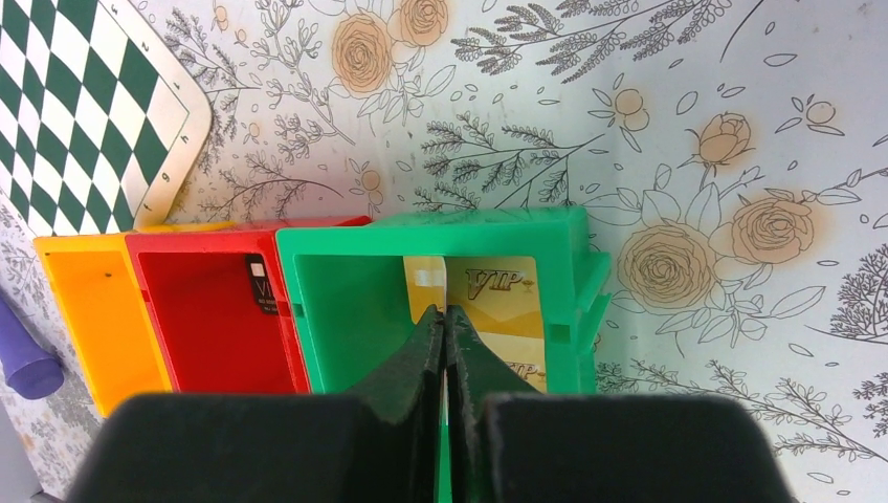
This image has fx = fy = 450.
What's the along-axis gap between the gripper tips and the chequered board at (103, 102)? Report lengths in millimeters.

Approximately 238 millimeters.

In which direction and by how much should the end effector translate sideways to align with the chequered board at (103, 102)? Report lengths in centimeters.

Should be 27.2 centimeters to the left.

